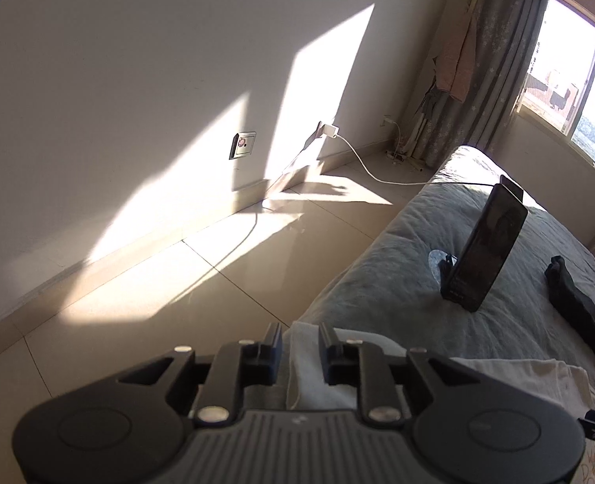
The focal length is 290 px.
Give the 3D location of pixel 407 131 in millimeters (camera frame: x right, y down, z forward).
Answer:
(893, -916, 2171)

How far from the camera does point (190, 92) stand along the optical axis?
0.637 m

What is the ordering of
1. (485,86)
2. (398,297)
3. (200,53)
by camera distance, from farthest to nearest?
(485,86), (200,53), (398,297)

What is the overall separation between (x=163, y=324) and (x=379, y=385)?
0.737 m

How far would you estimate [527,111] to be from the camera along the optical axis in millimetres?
1628

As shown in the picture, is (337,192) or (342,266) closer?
(342,266)

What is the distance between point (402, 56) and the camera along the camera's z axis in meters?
1.553

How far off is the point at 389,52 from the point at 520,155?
1404 mm

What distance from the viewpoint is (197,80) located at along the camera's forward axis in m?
0.629

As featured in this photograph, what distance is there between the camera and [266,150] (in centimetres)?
107.1

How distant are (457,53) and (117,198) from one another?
222.1 cm

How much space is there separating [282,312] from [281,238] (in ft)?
1.055

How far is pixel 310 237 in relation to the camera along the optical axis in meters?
1.129

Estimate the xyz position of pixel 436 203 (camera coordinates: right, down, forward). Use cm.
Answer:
(28.2, -8.1, 54.9)

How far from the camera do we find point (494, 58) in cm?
152.0

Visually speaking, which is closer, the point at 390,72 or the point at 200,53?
the point at 200,53

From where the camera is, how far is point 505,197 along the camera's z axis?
0.307 metres

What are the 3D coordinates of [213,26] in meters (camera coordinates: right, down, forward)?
(-0.202, -0.524, 0.548)

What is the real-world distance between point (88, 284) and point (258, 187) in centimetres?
73.1

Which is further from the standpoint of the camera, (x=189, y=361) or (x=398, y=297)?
(x=398, y=297)

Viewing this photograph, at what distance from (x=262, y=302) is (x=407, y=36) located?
5.883 ft

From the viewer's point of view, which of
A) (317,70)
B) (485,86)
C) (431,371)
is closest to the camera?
(431,371)

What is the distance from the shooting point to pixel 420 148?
214.0cm
